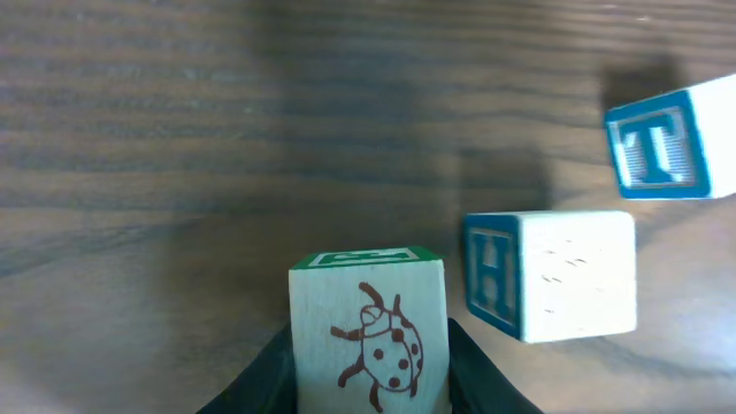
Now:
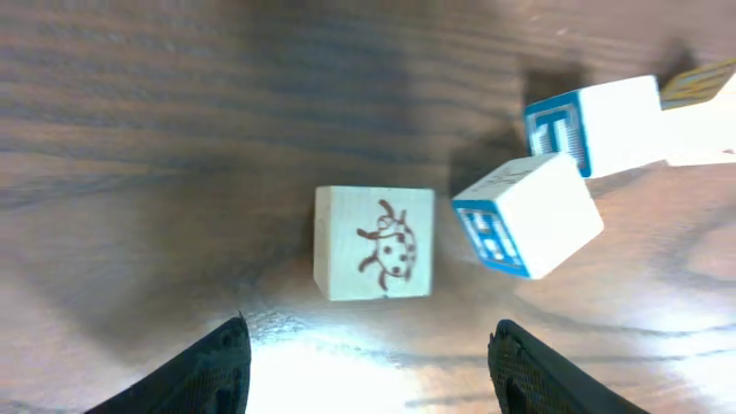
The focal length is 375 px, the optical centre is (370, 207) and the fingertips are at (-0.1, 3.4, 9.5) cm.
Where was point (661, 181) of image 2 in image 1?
out of view
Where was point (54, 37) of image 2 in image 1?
[62, 75]
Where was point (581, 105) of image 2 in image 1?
[692, 105]
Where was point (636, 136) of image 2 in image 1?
out of view
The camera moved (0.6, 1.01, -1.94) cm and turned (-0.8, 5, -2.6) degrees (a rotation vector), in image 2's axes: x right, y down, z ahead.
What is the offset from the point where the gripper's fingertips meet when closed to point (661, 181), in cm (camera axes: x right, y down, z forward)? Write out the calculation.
In image 1: out of view, so can't triangulate
Depth ≈ 17.1 cm
Right of the camera ≈ 13.5 cm
Down from the camera ≈ -1.2 cm
From the fingertips = (right, down, depth) - fingertips = (13.5, -1.2, 17.1) - (-0.1, 3.4, 9.5) = (13.6, -4.6, 7.6) cm
Between the fingers? no
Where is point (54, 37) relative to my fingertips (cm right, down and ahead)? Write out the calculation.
In image 1: (62, 75)
Lens distortion: small
With the camera's turn undone = (62, 75) rotated by (0.8, -5, 2.6) degrees = (8, 42)
Disparity in x = 8 - 54 = -46 px
Pixels from centre = 8 - 370 = -362 px
Depth = (focal length · move right - pixels from centre · move ahead) / disparity = (375 · 0.6 - (-362) · (-1.94)) / (-46) = (225 - 702.28) / (-46) = -477.28 / (-46) = 10.4 cm
Right of the camera ≈ -8.9 cm
Down from the camera ≈ -4.8 cm
From the fingertips = (right, down, depth) - fingertips = (-8.9, -4.8, 10.4) - (-0.1, 3.4, 9.5) = (-8.8, -8.2, 0.9) cm
Between the fingers? no
